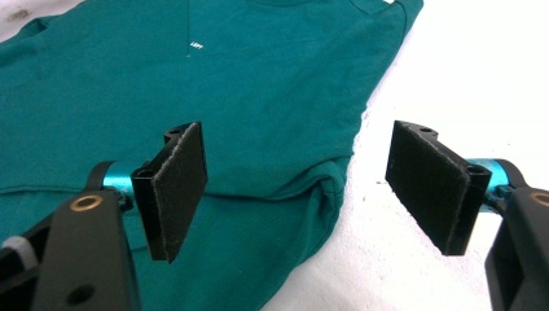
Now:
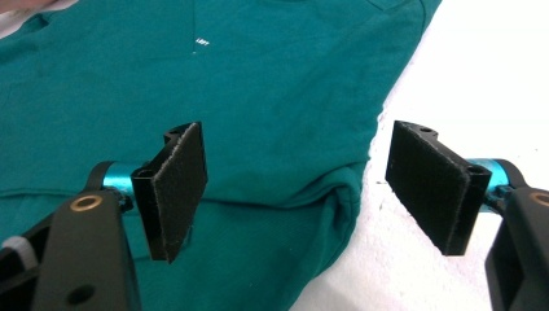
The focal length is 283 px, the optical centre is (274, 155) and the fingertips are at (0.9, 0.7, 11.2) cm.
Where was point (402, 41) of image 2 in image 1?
[385, 43]
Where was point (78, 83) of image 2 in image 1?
[76, 85]
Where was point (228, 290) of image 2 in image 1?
[219, 277]
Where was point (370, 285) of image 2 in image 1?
[353, 271]
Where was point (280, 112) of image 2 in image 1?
[270, 110]
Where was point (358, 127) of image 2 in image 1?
[342, 124]
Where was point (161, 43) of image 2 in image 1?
[156, 46]
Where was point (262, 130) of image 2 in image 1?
[252, 128]
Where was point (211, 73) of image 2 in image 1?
[205, 75]
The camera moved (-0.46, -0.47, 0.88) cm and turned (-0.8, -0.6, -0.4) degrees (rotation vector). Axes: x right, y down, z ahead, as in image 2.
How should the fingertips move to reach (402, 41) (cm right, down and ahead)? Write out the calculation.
In image 1: (385, 43)
Lens distortion: small, but the shift is too small to rely on once the turn is undone
Estimated depth ~ 19.6 cm
Right of the camera ~ 9.0 cm
Down from the camera ~ -8.0 cm
From the fingertips = (right, down, depth) - fingertips = (9.0, -8.0, 19.6) - (0.9, 0.7, 11.2) = (8.1, -8.7, 8.4) cm
Would closing now pinch that exact spot? no
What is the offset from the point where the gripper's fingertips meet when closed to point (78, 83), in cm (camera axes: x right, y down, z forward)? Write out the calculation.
In image 1: (76, 85)
Lens distortion: small
Without the rotation = (76, 85) rotated by (0.8, 0.6, 0.4) degrees = (80, 80)
Parallax in y = 80 - 83 = -3 px, too small to triangulate
Estimated depth ~ 22.8 cm
Right of the camera ~ -16.0 cm
Down from the camera ~ -5.8 cm
From the fingertips = (right, down, depth) - fingertips = (-16.0, -5.8, 22.8) - (0.9, 0.7, 11.2) = (-16.9, -6.5, 11.6) cm
Would closing now pinch that exact spot? no
